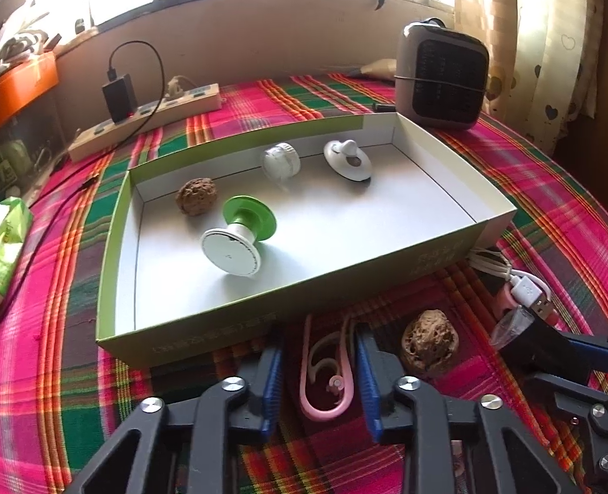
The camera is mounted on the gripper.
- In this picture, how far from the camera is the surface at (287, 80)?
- ~441 mm.
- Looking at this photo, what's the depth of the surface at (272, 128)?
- ~201 mm.
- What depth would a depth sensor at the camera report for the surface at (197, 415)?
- ~62 mm.
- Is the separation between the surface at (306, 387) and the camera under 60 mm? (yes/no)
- No.
